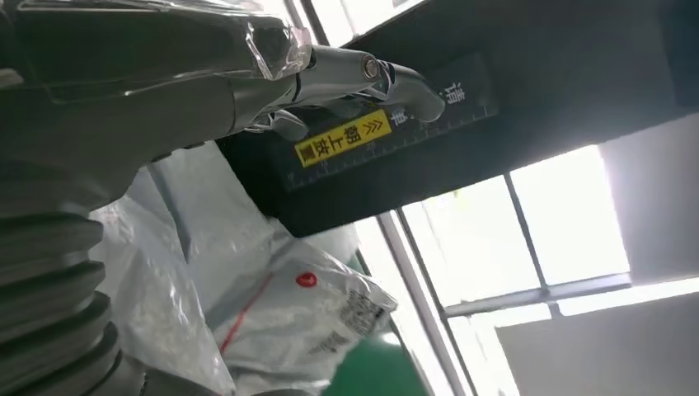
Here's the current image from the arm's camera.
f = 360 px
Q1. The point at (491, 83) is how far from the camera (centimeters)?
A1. Roughly 27.2 centimeters.

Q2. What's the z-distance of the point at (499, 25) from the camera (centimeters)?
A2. Roughly 25.8 centimeters.

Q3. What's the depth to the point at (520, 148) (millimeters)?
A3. Roughly 280 millimeters.

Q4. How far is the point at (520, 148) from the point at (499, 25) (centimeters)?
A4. Roughly 9.2 centimeters.

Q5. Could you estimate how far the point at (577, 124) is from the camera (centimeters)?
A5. Roughly 26.4 centimeters.

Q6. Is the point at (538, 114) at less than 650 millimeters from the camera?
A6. Yes.

